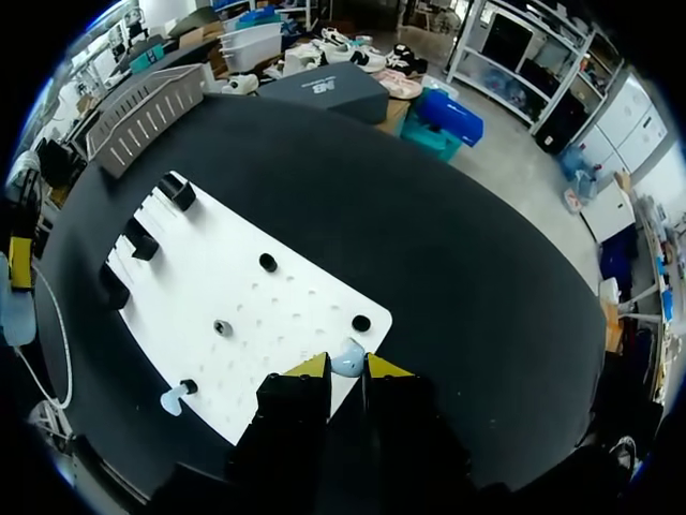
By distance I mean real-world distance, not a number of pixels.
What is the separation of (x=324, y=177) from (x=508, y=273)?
206 mm

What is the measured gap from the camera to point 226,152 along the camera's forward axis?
0.214 metres

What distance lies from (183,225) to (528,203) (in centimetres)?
190.6

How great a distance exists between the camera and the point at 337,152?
0.711 feet

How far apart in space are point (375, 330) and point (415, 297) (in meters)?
0.043

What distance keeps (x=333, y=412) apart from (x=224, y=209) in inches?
7.50

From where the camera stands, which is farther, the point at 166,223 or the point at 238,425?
the point at 166,223

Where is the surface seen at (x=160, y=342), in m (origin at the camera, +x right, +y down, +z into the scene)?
(-0.162, 0.063, 0.138)

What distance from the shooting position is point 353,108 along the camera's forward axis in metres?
0.484

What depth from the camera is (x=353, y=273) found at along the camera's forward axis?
0.576 feet

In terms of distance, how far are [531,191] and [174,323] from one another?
2083mm

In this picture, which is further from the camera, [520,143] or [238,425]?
[520,143]

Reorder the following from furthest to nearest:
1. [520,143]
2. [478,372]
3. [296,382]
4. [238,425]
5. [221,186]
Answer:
1. [520,143]
2. [221,186]
3. [478,372]
4. [238,425]
5. [296,382]

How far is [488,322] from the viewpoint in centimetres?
16.9

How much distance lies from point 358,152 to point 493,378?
0.258 m

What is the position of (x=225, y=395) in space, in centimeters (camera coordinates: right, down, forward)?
(-9.1, 9.4, 13.2)

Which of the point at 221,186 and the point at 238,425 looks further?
the point at 221,186

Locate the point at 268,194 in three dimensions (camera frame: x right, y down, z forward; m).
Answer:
(-0.074, -0.070, 0.195)

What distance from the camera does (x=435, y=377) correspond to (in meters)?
0.153

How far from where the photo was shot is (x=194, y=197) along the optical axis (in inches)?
6.93

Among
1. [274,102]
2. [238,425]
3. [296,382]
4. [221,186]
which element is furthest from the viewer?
[274,102]

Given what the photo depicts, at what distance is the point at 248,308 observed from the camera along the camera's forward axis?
6.07 inches

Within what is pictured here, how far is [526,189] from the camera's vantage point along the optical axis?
4.229ft
